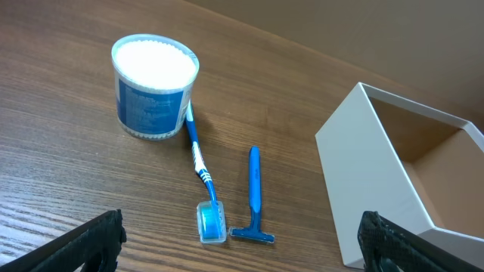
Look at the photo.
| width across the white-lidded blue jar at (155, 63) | 7 centimetres |
